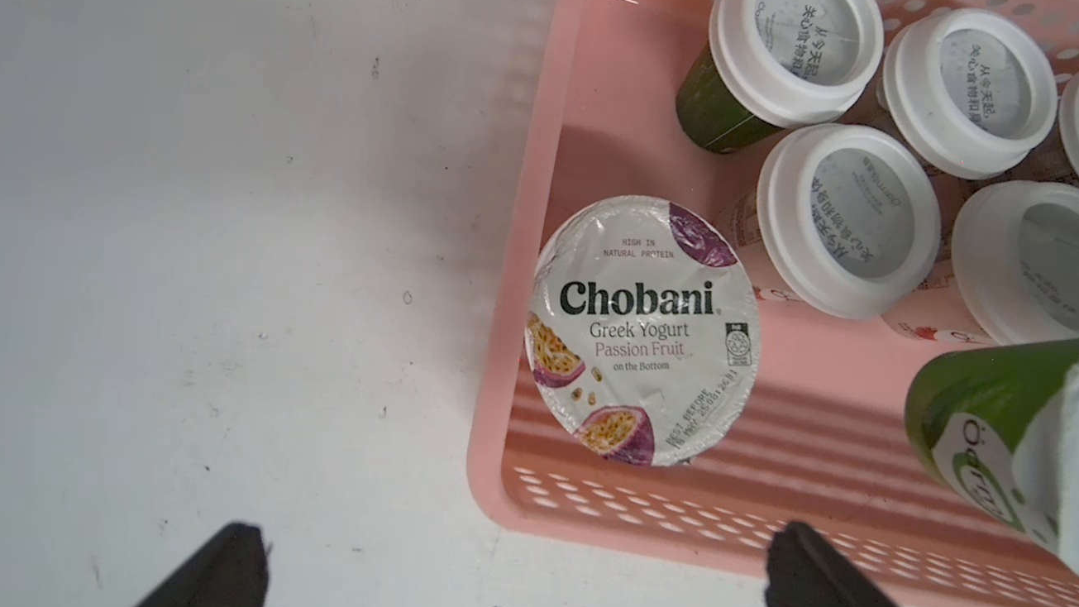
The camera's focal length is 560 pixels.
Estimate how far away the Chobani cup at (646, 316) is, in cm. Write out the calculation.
Actual size ~ 9.5 cm
Edges: (620, 462), (668, 201)
Size in pixels = sqrt((668 - 620)**2 + (462 - 201)**2) = 265 px
Depth = focal length * actual size / size in pixels = 560 * 9.5 / 265 = 20.1 cm
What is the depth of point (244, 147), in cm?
26.3
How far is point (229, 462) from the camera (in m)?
0.234
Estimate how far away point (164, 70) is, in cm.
26.6
